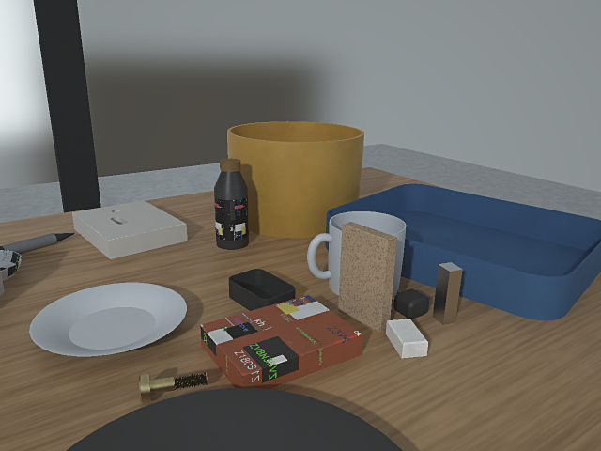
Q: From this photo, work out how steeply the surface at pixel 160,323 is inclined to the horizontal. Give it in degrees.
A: 27
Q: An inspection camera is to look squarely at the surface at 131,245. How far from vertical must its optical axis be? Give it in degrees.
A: 90
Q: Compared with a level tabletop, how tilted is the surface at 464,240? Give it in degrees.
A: 0
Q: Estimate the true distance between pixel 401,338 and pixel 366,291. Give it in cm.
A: 6.7
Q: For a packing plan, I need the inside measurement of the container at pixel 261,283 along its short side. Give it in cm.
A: 4.6
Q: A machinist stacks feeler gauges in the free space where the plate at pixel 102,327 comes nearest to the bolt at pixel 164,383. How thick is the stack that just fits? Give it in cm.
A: 4.1
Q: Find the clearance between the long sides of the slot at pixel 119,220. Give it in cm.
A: 1.6
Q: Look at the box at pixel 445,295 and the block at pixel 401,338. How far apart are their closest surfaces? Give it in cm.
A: 4.4
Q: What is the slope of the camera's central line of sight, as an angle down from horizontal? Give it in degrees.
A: 19
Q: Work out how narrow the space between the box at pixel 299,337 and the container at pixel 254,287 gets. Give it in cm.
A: 1.4
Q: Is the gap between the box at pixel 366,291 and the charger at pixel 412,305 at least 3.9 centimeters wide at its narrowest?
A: No.
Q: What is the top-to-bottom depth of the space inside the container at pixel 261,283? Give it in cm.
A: 2.1
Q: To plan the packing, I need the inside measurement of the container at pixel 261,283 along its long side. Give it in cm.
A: 7.3
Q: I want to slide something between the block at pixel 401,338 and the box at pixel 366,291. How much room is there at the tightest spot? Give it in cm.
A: 0.6
